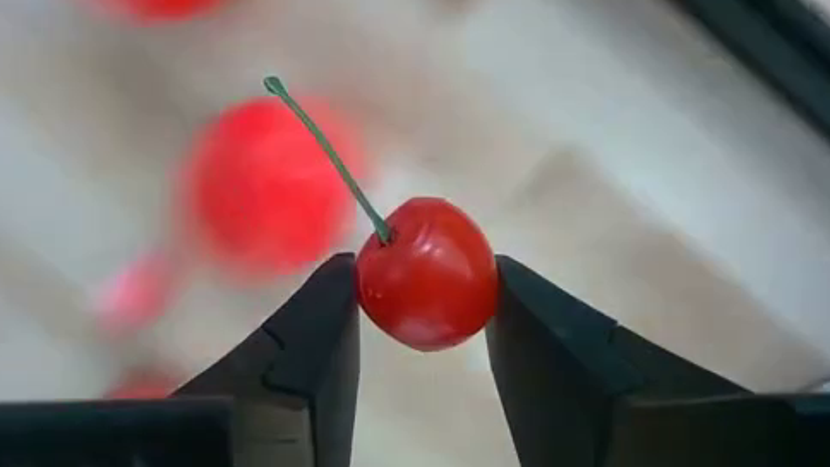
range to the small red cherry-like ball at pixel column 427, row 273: 3.6 inches
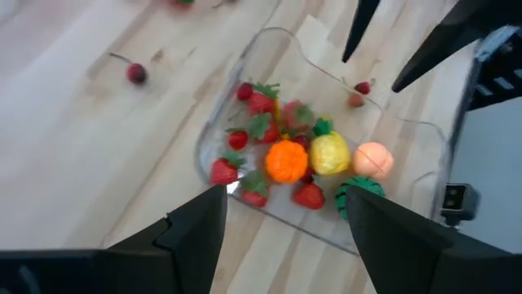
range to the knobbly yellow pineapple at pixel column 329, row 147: 12.6 inches
